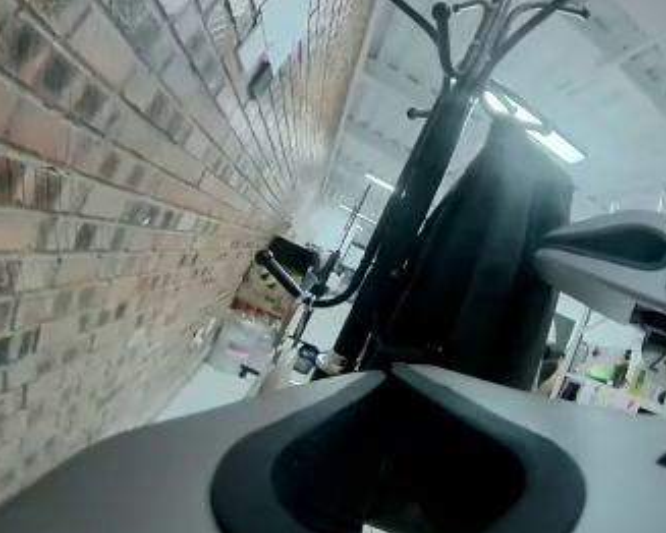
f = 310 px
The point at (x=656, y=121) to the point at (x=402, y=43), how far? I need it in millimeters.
approx 2034 mm
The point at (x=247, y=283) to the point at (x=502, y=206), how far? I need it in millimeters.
approx 2157 mm
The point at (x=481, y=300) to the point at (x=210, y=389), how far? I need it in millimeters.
approx 2097 mm
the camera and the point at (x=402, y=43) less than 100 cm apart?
No.
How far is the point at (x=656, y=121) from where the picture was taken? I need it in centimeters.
Its depth is about 127.4 cm.
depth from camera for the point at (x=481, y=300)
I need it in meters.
Approximately 0.224 m.
